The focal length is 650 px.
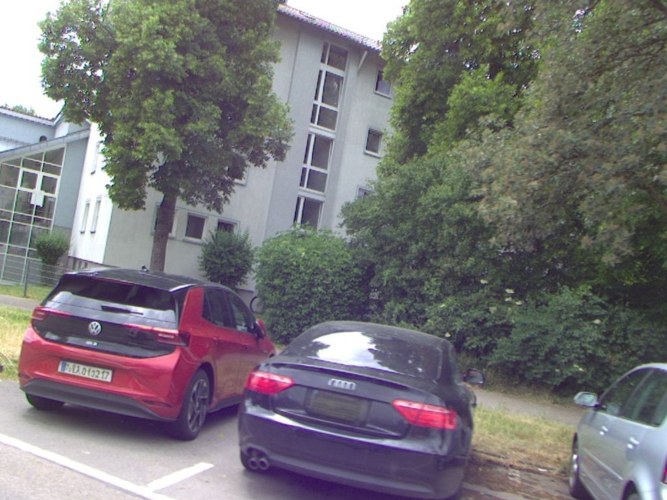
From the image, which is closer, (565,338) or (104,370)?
(104,370)

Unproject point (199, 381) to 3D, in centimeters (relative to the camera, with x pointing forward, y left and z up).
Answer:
(603, 127, -120)

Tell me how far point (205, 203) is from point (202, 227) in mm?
2949

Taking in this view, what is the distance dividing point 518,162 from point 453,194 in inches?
285

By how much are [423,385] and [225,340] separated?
8.77 ft

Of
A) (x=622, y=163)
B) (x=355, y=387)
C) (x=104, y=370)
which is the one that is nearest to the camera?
(x=355, y=387)

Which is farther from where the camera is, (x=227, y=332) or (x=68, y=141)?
(x=68, y=141)

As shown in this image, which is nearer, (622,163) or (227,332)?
(227,332)

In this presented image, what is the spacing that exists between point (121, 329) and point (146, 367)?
0.40 m

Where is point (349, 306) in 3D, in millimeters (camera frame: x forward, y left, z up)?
(16561, -379, -1393)

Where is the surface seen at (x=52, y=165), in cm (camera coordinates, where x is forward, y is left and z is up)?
(3127, 1386, 401)

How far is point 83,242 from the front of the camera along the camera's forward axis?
93.5 ft

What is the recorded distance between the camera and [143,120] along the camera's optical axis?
17112 millimetres

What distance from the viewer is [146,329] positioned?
5.59 meters

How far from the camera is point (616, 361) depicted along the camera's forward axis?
13.1 metres

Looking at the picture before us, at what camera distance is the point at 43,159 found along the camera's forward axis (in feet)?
102

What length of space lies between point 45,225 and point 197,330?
30.7 meters

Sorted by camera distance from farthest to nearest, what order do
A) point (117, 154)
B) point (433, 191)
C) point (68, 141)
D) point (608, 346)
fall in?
point (68, 141)
point (117, 154)
point (433, 191)
point (608, 346)

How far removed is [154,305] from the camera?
5.92 meters

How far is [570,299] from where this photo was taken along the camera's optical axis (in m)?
13.7

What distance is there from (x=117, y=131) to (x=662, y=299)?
46.2 feet

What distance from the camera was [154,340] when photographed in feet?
18.4

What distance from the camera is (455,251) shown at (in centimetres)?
1536
